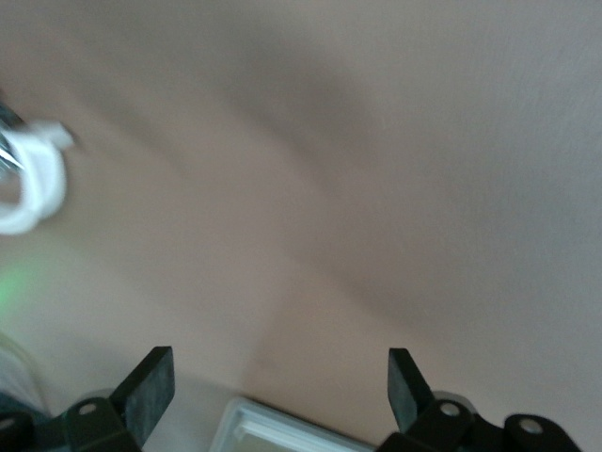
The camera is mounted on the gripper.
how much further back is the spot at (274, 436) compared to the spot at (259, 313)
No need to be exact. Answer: How much farther the spot at (274, 436) is than the spot at (259, 313) from the camera: 0.08 metres.
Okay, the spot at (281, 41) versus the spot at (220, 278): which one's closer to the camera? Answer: The spot at (281, 41) and the spot at (220, 278) differ in depth, and the closer of them is the spot at (281, 41).
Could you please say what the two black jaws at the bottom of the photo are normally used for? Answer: Gripping and holding objects.
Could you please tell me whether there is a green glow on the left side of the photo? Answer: Yes, there is.
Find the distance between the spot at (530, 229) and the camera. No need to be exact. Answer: The distance from the camera to the spot at (530, 229) is 0.22 metres.
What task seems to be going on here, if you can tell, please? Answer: Unclear; no object is being held.
